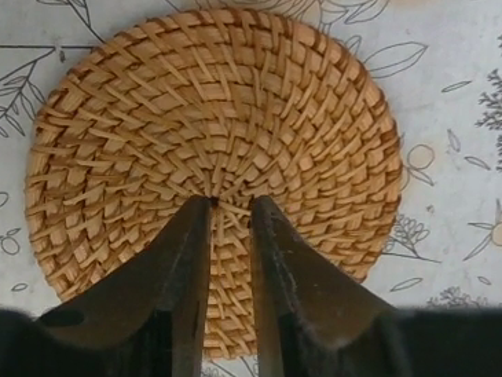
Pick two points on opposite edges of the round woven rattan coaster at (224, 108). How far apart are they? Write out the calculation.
Actual span ≈ 10.6 cm
Edges: (45, 105), (384, 242)
Span in the image = √((384 - 45)² + (242 - 105)²) = 366 px
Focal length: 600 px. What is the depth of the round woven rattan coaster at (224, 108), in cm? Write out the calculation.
Depth = focal length × actual span / span in the image = 600 × 10.6 / 366 = 17.4 cm
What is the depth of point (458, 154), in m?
0.182
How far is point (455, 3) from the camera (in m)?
0.167
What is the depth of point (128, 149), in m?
0.158
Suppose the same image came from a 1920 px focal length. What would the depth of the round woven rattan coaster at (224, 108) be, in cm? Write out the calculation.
Depth = focal length × actual span / span in the image = 1920 × 10.6 / 366 = 55.6 cm
